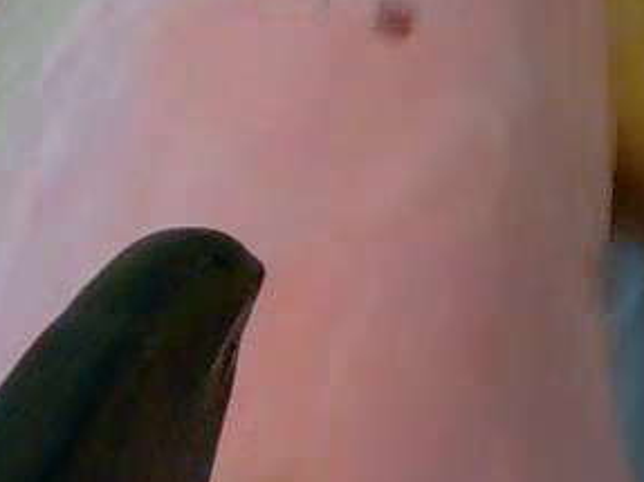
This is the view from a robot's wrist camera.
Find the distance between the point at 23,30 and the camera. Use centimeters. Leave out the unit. 99.0
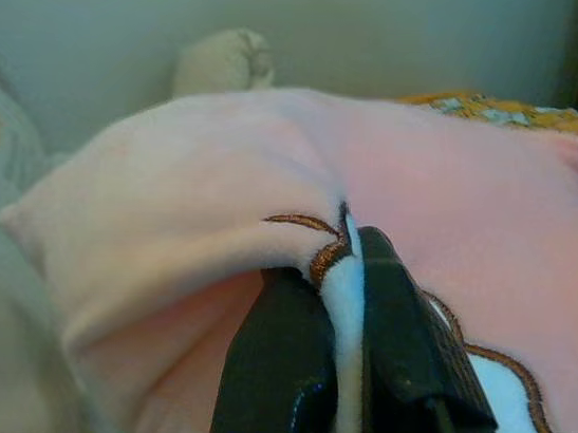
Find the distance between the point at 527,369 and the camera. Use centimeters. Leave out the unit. 8.9
